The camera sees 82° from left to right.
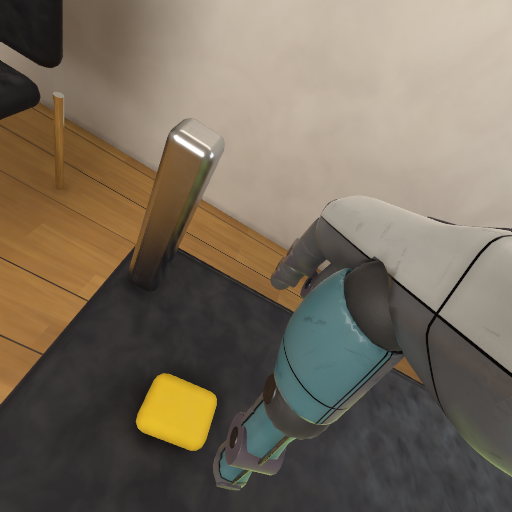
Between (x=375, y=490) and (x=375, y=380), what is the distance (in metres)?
0.487

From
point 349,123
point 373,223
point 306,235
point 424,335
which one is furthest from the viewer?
point 349,123

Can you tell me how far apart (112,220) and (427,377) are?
158.3 centimetres

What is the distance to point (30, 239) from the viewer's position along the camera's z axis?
1213 mm

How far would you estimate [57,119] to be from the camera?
1.138 meters

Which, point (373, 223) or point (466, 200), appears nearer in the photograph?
point (373, 223)

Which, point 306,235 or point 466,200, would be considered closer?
point 306,235

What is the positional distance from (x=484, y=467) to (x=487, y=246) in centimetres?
76.1

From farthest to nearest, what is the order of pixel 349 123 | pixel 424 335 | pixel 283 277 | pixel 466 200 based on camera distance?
pixel 466 200
pixel 349 123
pixel 283 277
pixel 424 335

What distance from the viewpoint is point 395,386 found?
0.583 meters

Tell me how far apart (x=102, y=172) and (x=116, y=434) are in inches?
61.93

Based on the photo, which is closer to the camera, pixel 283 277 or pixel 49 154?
pixel 283 277

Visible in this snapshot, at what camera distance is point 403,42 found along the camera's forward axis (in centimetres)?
109.5

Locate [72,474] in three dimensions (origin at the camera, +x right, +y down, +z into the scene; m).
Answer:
(-0.190, 0.227, 0.302)

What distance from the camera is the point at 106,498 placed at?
0.995 feet

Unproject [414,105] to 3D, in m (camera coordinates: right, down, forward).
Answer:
(0.664, -0.631, 1.219)

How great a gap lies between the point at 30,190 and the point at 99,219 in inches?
12.23

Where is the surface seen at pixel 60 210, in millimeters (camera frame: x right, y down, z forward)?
(-907, -211, 1350)

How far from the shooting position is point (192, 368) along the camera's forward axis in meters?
0.419

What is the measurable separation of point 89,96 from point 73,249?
885 millimetres

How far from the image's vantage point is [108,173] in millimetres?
1607

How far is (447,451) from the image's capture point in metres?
0.550

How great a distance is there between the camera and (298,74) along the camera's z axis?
1251mm
